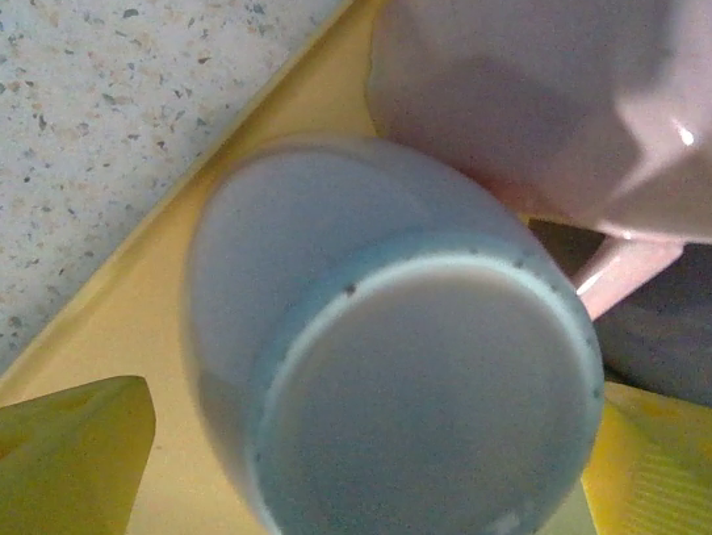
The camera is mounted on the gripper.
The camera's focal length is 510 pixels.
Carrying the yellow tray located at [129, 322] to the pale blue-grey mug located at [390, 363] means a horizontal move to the right in the frame.
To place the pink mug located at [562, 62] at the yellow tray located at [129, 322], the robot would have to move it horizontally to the left in the image.
